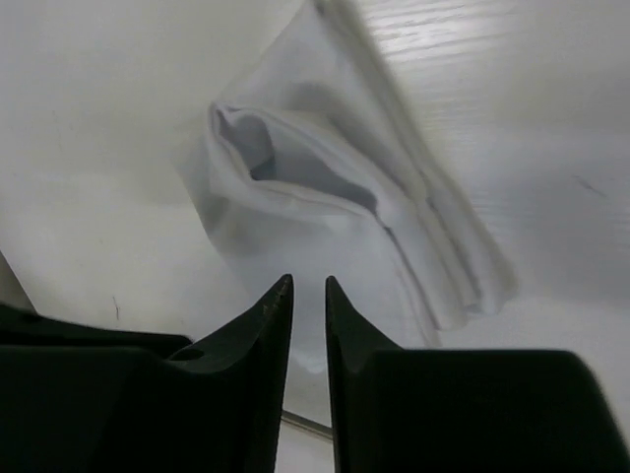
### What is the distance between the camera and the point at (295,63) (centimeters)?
approximately 21 centimeters

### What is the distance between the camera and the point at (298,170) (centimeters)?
approximately 21 centimeters

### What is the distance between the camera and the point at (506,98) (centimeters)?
approximately 17 centimeters

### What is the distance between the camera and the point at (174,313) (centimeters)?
approximately 40 centimeters

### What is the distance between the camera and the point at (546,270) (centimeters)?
approximately 19 centimeters

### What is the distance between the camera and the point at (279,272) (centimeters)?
approximately 29 centimeters

